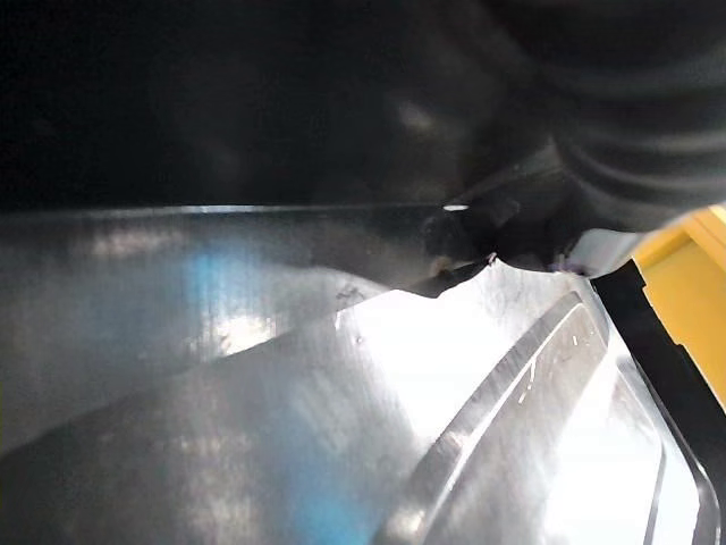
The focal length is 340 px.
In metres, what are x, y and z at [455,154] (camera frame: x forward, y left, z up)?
(0.081, -0.019, 0.030)

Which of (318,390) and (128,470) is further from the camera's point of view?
(318,390)

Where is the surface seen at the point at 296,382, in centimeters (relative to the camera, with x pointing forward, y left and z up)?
(6.8, 1.5, -2.0)

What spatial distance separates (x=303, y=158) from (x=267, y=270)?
23 mm

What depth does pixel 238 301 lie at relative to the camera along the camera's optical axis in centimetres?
6.5

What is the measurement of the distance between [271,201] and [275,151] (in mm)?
13

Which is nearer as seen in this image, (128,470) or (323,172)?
(128,470)

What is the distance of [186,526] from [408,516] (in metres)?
0.045

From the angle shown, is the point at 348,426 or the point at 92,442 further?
the point at 348,426

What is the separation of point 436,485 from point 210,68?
0.094 m

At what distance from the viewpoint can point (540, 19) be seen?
4.4cm

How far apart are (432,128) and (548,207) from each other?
42 millimetres

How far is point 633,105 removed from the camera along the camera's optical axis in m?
0.054

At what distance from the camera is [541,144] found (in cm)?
7.8

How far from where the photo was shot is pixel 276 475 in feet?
0.198

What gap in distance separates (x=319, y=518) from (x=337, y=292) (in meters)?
0.045

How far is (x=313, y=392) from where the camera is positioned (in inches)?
2.75

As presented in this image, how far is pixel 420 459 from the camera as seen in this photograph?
0.273ft

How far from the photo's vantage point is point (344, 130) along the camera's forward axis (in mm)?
64

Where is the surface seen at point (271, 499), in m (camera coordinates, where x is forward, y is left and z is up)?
(0.059, 0.018, -0.037)

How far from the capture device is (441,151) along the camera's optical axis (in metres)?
0.079
